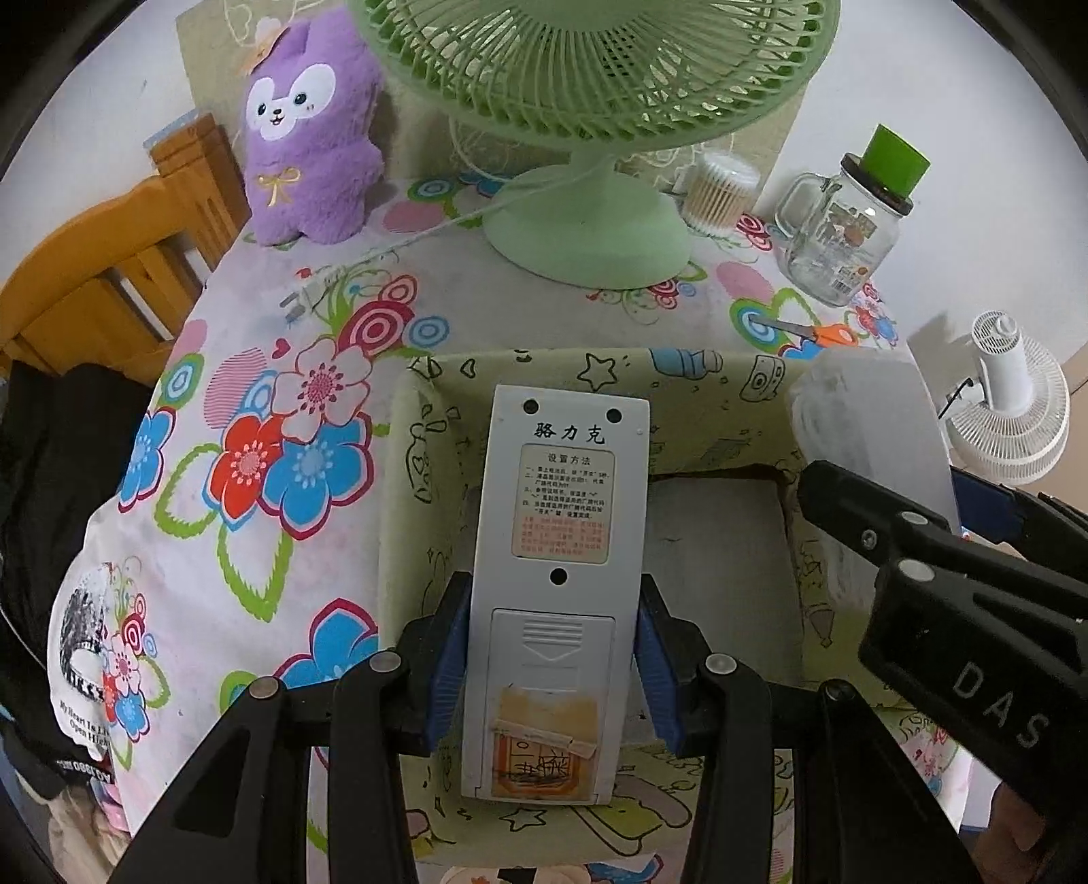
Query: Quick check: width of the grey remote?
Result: 42 mm
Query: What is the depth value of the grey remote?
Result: 103 mm
